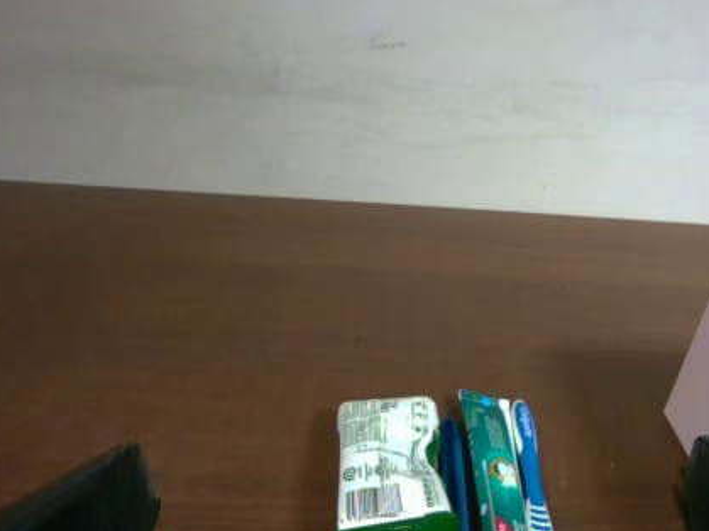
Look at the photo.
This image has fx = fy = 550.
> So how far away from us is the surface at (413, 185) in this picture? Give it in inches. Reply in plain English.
From where the picture was taken, the surface at (413, 185) is about 24.3 inches away.
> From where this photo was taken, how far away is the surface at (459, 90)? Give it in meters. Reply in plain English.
Measured from the camera, the surface at (459, 90) is 0.560 meters away.
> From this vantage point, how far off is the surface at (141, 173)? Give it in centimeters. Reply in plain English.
The surface at (141, 173) lies at roughly 64.4 centimeters from the camera.
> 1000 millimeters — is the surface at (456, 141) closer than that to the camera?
Yes
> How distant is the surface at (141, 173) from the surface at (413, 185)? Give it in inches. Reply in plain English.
Straight-line distance, the surface at (413, 185) to the surface at (141, 173): 11.9 inches.
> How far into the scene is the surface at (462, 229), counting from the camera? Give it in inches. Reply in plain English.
From the lens, the surface at (462, 229) is about 22.7 inches away.
